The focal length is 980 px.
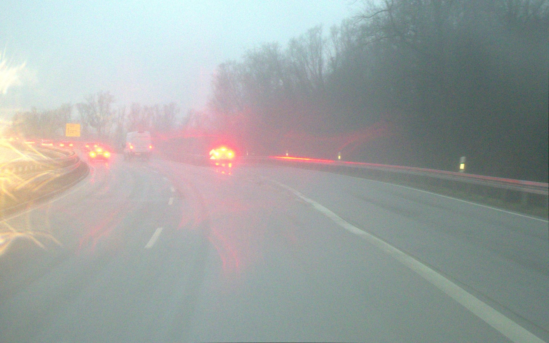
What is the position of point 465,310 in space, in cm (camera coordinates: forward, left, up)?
(960, -189, -138)

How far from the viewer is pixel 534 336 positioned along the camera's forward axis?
822cm

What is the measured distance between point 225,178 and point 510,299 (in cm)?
6452

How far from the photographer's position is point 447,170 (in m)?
33.8

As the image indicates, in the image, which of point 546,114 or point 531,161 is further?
point 531,161

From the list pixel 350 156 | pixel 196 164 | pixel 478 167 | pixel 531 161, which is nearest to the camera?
pixel 478 167

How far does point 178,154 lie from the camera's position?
73.8 meters

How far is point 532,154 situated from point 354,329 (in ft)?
99.6

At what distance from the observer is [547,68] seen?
34.0 m

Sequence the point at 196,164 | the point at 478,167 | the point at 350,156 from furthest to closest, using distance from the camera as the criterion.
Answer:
the point at 196,164
the point at 350,156
the point at 478,167

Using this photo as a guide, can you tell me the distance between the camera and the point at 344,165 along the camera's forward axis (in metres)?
61.4

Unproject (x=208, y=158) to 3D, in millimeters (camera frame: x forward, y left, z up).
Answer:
(74041, 4856, 747)

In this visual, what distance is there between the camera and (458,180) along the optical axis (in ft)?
111

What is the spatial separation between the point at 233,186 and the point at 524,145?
38.4 metres

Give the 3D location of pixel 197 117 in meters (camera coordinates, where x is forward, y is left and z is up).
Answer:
(73.75, 5.68, 3.78)

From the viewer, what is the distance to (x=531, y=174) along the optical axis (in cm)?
3792

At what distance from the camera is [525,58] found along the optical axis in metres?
35.5

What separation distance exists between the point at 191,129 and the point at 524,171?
39.6 m

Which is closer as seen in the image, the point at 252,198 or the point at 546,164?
the point at 546,164

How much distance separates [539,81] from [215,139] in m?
41.0

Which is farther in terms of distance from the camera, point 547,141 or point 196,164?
point 196,164

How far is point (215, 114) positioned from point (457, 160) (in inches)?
1644

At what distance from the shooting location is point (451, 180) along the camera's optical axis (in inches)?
1329
